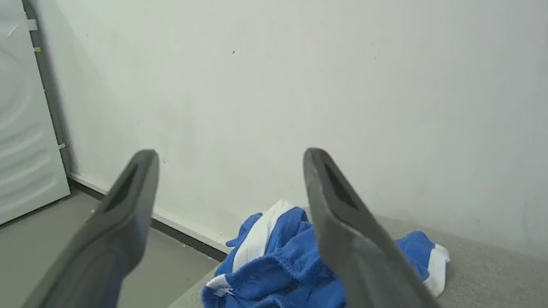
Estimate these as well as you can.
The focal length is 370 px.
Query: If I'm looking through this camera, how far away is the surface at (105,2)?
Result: 33 inches
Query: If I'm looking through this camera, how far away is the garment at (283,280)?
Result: 14 inches
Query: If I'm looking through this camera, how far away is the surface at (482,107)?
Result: 20 inches
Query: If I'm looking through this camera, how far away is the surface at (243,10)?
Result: 25 inches
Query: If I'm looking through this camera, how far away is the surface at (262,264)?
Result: 15 inches
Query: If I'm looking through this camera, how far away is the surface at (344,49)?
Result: 23 inches
